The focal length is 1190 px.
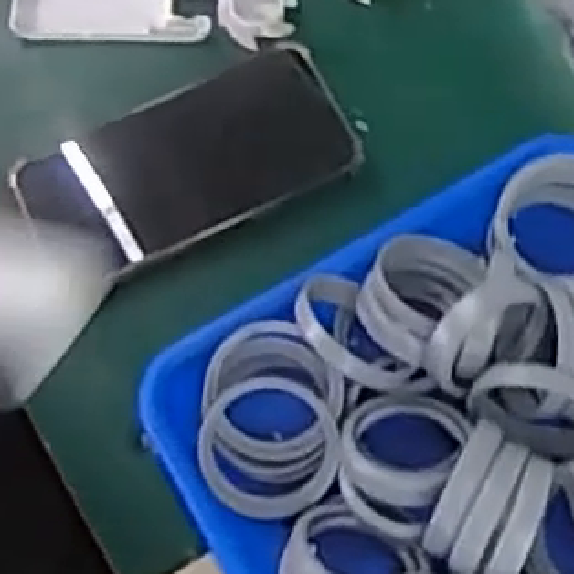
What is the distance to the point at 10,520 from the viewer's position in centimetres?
60.3

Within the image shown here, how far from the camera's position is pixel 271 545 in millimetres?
514

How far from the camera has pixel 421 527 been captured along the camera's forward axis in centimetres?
50.0

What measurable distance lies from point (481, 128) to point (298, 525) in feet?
0.772

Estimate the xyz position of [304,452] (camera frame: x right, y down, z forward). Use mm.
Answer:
(8, 73, 535)

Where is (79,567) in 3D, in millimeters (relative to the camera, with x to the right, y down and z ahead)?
(-104, 141, 605)

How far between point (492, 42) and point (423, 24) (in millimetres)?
38

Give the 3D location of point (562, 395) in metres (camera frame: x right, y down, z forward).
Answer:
(0.116, 0.046, 0.507)

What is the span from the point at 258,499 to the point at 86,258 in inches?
8.46

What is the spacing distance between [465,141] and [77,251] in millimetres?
324

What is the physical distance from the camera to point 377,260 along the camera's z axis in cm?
54.8

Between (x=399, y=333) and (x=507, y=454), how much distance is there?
70mm

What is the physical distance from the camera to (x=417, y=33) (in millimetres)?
632

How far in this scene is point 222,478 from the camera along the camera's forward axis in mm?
525

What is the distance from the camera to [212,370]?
52.7 cm

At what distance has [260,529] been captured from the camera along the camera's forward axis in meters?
0.517

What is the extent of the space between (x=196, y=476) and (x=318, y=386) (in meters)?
0.067

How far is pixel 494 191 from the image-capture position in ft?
1.834
